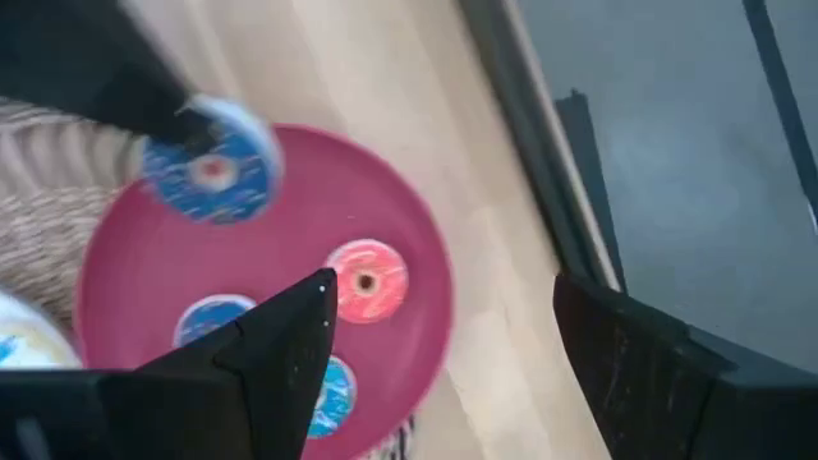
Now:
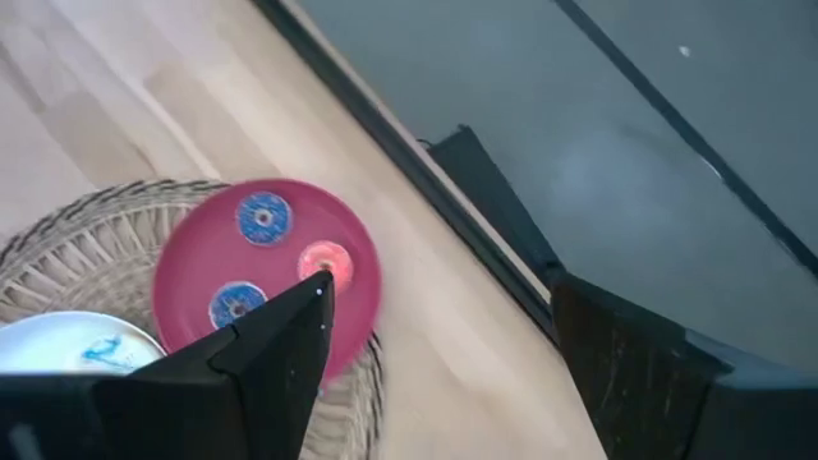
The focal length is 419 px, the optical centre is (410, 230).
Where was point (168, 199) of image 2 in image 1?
hidden
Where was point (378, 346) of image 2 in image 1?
[410, 426]
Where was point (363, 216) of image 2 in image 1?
[446, 228]
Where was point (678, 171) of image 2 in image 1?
[771, 203]
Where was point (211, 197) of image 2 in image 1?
hidden
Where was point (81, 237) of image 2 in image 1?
out of view
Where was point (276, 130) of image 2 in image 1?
[352, 48]
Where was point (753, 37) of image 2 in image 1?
out of view
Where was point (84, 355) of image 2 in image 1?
out of view
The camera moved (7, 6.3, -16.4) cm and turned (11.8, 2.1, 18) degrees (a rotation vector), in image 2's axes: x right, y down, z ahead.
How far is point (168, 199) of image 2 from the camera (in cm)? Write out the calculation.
Same point in image 1: hidden, so can't triangulate
Depth: about 39.8 cm
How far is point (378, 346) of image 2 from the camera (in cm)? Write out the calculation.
Same point in image 1: (410, 426)
Lens distortion: small
With the camera's turn undone = (410, 426) rotated by (-11.8, -2.1, -18) degrees = (477, 533)
Parallax in y = 533 - 346 = 187 px
Pixels from centre = 533 - 230 = 303 px
Depth = (focal length * move down - pixels from centre * move ahead) / parallax = (419 * 6.3 - 303 * (-16.4)) / 187 = (2639.7 - (-4969.2)) / 187 = 7608.9 / 187 = 40.7 cm
